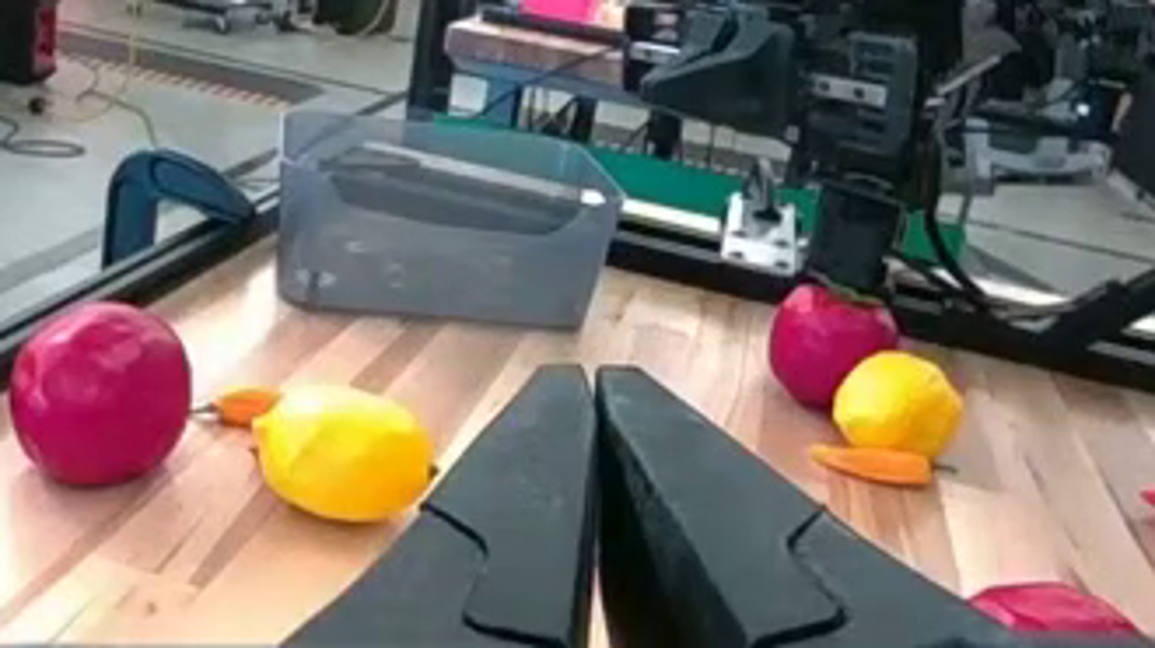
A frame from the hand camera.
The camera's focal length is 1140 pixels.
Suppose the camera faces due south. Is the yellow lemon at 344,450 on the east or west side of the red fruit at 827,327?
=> east
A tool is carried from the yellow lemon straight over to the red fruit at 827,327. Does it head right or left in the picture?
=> right
